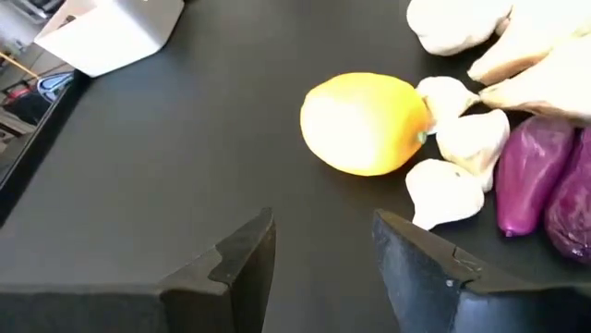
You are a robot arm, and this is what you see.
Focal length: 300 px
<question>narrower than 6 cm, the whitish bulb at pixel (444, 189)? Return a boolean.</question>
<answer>true</answer>
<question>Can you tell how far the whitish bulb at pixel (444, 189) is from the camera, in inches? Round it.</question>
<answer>around 5 in</answer>
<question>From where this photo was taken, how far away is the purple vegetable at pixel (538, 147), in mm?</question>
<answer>around 127 mm</answer>
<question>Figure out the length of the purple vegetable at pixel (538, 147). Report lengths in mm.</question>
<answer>around 53 mm</answer>
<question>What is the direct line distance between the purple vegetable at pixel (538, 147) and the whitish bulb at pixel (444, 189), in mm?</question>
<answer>around 41 mm</answer>
